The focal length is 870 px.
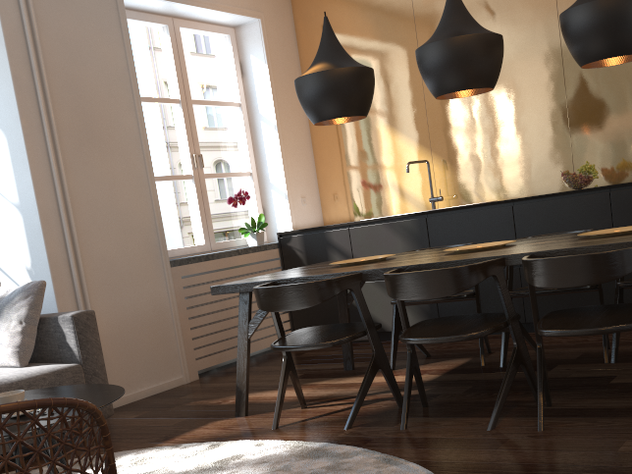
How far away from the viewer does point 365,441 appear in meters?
3.52

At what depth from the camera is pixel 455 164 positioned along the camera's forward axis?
6614 mm

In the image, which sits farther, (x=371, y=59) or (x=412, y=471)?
(x=371, y=59)

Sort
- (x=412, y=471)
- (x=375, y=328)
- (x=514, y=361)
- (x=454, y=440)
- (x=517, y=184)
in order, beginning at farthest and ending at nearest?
(x=517, y=184)
(x=375, y=328)
(x=514, y=361)
(x=454, y=440)
(x=412, y=471)

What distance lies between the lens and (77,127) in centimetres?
526

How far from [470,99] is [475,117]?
13cm

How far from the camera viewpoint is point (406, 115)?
22.3 feet

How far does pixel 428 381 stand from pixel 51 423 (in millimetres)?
2563

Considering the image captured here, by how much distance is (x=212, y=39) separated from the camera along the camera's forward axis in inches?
2118

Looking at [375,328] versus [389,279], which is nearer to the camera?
[389,279]

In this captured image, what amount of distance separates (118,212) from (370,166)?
2320mm

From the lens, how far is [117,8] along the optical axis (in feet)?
18.6

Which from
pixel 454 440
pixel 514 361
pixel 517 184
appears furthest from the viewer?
pixel 517 184

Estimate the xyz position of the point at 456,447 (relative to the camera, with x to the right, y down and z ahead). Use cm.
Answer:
(53, 80, 321)

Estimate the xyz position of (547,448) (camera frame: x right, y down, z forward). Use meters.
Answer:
(0.83, 0.76, 3.02)

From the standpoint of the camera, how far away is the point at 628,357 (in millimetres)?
4407

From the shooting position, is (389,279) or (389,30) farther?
(389,30)

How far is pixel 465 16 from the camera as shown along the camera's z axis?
13.5ft

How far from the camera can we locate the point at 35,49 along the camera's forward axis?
5.10 meters

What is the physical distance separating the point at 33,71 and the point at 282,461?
283 cm

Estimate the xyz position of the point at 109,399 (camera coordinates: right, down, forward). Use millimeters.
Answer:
(-636, 500, 2657)

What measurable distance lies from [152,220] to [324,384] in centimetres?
161

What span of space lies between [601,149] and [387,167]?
1.68m
